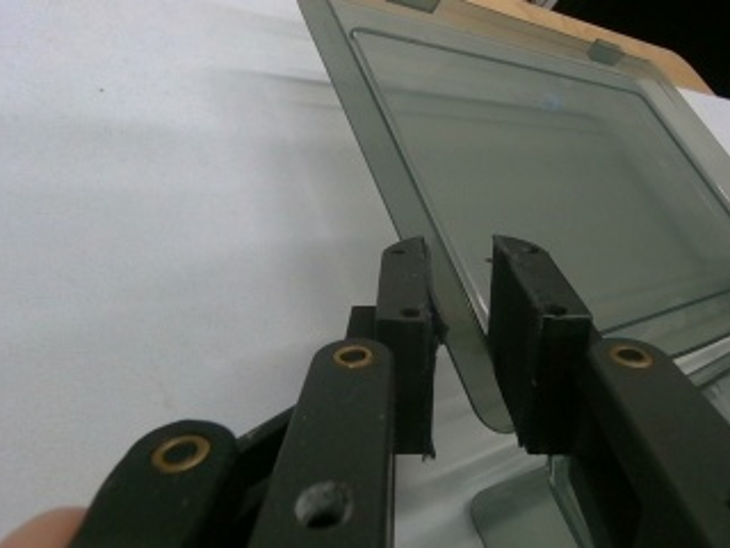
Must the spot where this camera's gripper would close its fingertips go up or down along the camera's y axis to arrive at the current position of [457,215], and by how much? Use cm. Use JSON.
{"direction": "up", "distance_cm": 2.0}

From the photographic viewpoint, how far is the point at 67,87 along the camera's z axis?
12.9cm

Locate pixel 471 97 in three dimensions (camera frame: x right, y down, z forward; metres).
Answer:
(0.044, -0.073, 0.201)

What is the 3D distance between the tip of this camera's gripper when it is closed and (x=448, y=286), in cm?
0.2

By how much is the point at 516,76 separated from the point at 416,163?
0.108 m

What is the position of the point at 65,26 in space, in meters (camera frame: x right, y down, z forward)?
(-0.080, -0.066, 0.139)

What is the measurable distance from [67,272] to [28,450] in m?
0.035

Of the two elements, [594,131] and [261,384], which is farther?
[594,131]

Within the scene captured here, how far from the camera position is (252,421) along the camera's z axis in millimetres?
103

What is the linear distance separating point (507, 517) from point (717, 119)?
0.396 metres

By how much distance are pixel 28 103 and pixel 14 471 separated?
8.4cm

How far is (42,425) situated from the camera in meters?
0.089

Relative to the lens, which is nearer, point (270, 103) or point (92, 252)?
point (92, 252)

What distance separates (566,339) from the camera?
7.2 centimetres

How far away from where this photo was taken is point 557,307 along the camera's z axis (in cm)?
7.5

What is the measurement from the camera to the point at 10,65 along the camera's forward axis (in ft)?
0.412

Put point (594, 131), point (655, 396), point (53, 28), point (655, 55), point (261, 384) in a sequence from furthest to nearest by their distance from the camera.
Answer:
point (655, 55), point (594, 131), point (53, 28), point (261, 384), point (655, 396)

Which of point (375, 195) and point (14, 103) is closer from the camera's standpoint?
point (14, 103)

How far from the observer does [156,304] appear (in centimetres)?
10.8

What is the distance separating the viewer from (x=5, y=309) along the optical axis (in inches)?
3.80

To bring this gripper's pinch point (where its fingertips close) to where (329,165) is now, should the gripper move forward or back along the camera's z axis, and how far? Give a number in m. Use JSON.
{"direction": "forward", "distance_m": 0.043}

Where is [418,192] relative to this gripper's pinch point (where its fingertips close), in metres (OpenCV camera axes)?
(-0.004, -0.025, 0.031)

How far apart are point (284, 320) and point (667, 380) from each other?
81 millimetres

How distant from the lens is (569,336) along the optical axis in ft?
0.235

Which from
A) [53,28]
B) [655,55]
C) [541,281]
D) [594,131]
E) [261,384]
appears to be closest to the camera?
[541,281]

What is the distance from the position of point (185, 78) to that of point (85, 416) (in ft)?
0.326

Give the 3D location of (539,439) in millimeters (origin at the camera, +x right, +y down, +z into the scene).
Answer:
(29, 27, 79)
